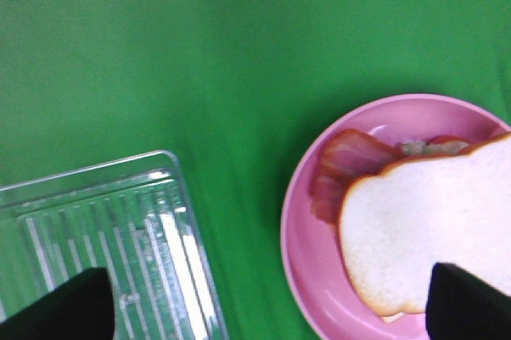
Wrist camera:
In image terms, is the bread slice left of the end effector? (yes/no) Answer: No
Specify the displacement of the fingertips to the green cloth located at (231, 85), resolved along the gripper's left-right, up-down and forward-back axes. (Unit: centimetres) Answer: 2.6 centimeters to the left / 3.1 centimeters up / 21.5 centimeters forward
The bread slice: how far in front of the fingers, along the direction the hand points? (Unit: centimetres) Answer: 14.8 centimeters
